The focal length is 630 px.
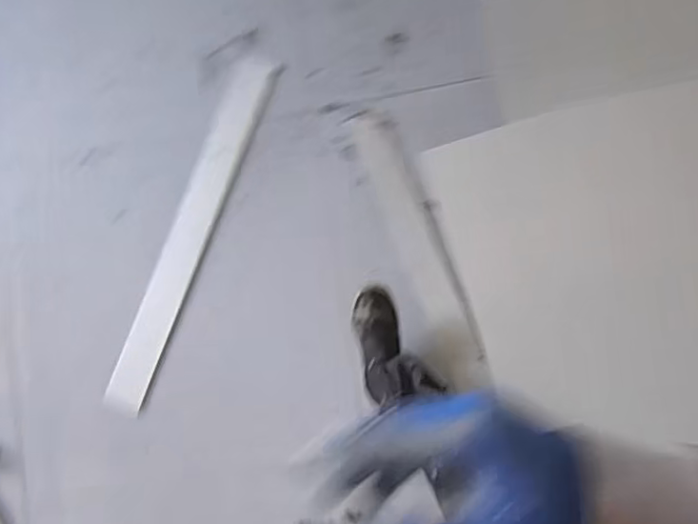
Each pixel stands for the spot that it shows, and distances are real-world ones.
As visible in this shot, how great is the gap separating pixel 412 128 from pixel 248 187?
39.3 cm

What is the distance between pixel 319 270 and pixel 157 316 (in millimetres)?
382

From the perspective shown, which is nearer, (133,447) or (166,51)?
(133,447)

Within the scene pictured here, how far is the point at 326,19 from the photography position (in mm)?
1433

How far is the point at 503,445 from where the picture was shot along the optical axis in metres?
0.303

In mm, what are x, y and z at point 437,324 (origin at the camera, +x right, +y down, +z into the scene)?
(196, 138, 1392)

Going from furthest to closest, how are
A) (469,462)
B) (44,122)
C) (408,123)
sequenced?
(44,122), (408,123), (469,462)

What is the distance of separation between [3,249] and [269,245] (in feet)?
2.071

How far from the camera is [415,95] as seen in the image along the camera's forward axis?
1365 mm

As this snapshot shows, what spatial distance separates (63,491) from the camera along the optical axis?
1414mm

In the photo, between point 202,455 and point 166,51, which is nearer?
point 202,455

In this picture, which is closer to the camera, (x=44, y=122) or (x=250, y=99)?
(x=250, y=99)

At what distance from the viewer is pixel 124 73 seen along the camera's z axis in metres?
1.584

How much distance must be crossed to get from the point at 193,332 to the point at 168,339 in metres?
0.061

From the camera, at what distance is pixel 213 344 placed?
142.7 centimetres

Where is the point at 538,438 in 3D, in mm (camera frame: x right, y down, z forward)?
(91, 85, 303)

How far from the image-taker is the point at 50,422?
1425 millimetres

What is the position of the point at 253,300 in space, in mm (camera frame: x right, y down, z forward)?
(-217, 88, 1430)

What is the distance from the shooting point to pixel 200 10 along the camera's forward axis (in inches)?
62.31

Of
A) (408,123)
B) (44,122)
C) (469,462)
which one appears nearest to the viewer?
(469,462)

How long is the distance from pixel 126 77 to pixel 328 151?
1.909ft

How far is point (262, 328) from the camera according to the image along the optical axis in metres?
1.428

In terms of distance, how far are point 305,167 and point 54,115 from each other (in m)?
0.685
